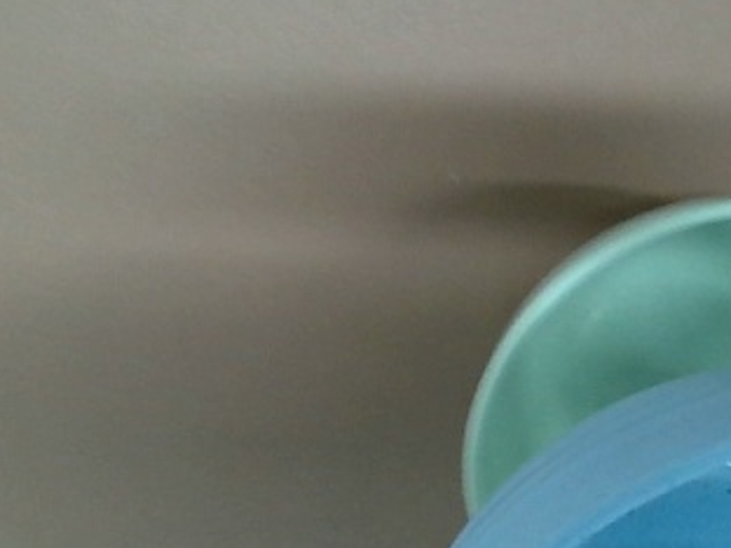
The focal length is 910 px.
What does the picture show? It shows part of a green, rounded dish and a blue, round-rimmed object against a plain grey-brown surface.
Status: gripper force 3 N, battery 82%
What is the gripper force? The gripper force is 3 N.
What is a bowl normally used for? A bowl is normally used for holding or serving food.
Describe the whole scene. A pale green, bowl-like object and a blue object with a curved rim sit in the lower right corner, both cut off by the edge of the photo. The blue one overlaps the green one. The rest of the view is a plain grey-brown surface with soft shadows.
How far does the camera sit from pixel 219,345 (centimeters)? Roughly is fine. Leave out the unit. 28
